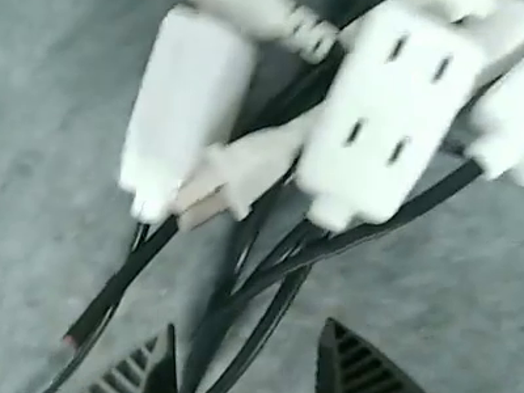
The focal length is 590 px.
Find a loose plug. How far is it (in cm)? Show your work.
Pixel: (235, 176)
Endpoints: (228, 144), (272, 187)
Size in the image = sqrt((272 - 228)^2 + (187 - 144)^2) = 62 px
True size ≈ 1.9 cm
Distance from the camera = focal length * true size / size in the image = 590 * 1.9 / 62 = 18.1 cm
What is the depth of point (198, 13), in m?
0.171
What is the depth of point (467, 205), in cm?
18.2
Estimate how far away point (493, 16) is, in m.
0.162
